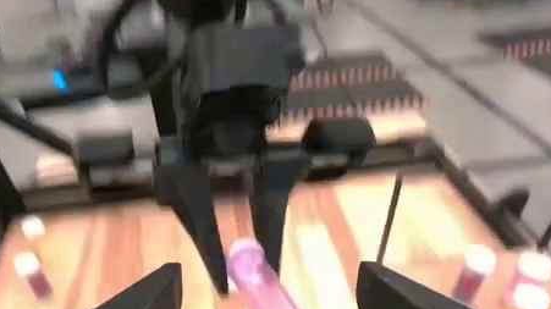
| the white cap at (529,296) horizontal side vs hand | right |
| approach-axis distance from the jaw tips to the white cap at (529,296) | 20.9 centimetres |
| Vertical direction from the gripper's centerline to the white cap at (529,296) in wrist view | down |
